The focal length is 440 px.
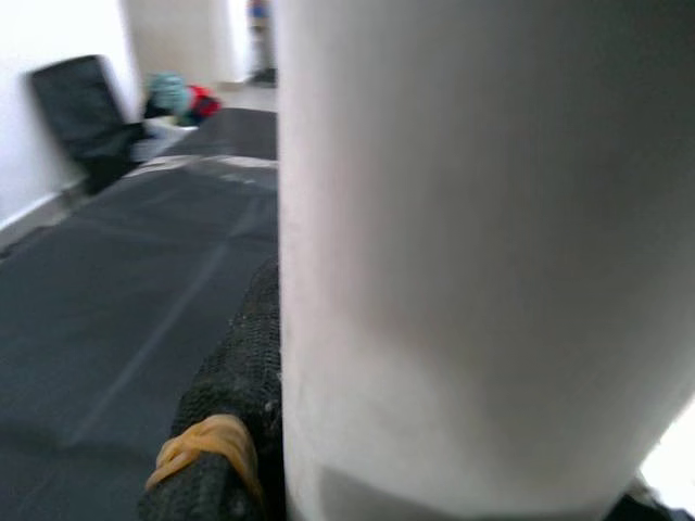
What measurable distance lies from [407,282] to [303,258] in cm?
1.6

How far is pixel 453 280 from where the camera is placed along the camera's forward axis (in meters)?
0.060

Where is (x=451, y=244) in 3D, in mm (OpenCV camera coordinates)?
(14, -1, 59)

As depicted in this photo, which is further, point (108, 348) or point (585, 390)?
point (108, 348)

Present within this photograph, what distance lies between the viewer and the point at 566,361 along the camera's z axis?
0.061 metres

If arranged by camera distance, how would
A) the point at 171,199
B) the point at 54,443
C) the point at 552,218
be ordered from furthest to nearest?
1. the point at 171,199
2. the point at 54,443
3. the point at 552,218

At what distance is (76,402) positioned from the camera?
248mm

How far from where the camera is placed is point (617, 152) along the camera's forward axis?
65 millimetres

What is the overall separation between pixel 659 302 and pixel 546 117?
30 mm

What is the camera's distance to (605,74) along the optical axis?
0.201 ft

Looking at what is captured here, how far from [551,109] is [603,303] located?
2.9cm

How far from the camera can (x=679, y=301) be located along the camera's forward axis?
0.060 m

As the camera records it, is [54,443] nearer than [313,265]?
No

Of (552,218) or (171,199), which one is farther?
(171,199)

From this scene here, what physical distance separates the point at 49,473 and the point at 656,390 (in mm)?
261

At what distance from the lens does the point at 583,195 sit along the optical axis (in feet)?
0.197

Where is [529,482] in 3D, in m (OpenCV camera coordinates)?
(0.027, 0.035, 0.067)

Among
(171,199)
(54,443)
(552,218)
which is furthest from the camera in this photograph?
(171,199)

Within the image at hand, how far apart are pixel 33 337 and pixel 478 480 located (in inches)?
12.45

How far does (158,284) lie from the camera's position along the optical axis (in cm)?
33.3

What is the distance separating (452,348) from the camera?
0.062 m

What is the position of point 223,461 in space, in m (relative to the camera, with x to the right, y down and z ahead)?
(-0.019, 0.031, 0.066)

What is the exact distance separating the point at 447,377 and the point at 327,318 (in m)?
0.019
